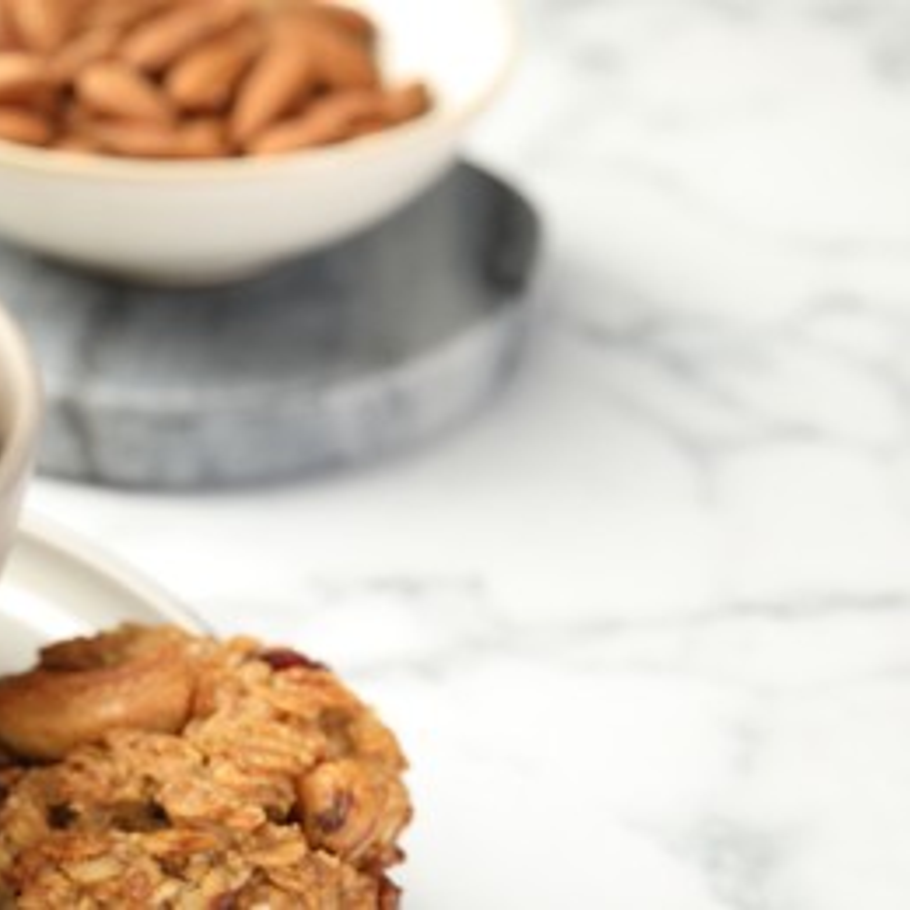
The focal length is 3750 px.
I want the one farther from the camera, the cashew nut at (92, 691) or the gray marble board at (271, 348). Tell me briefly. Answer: The gray marble board is the more distant one.
